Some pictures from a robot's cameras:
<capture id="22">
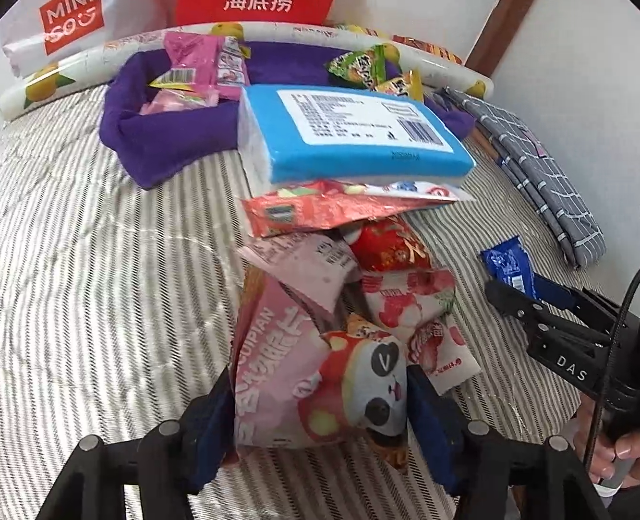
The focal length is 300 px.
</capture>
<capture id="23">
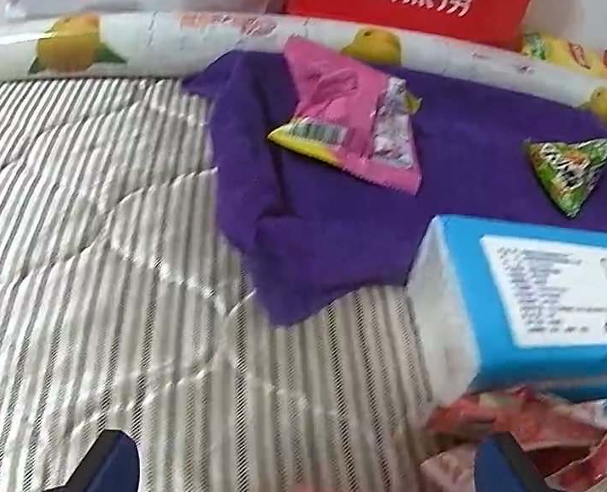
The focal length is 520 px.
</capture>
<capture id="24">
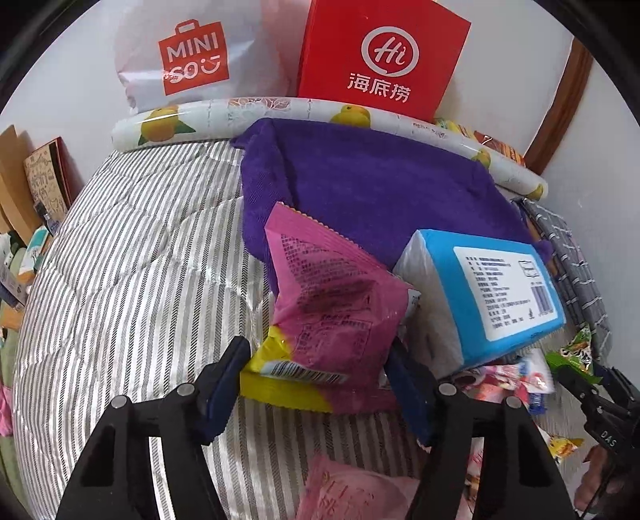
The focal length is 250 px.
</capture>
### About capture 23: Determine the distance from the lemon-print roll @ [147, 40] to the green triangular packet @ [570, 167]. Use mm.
Approximately 341mm.

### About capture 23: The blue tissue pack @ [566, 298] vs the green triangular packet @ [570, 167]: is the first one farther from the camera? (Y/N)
N

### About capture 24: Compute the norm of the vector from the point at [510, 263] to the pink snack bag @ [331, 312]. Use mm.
About 146mm apart.

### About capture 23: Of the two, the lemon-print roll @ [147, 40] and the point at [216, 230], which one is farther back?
Probably the lemon-print roll @ [147, 40].

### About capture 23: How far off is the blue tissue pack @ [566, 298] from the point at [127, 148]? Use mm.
roughly 293mm

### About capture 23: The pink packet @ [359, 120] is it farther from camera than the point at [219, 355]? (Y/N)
Y

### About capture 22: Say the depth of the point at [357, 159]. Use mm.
The depth is 156mm.

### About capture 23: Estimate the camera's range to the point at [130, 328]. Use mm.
Roughly 249mm from the viewpoint.

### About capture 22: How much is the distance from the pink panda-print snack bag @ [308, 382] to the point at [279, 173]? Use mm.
Looks like 101mm.

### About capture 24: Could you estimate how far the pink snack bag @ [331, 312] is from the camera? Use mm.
The depth is 106mm.

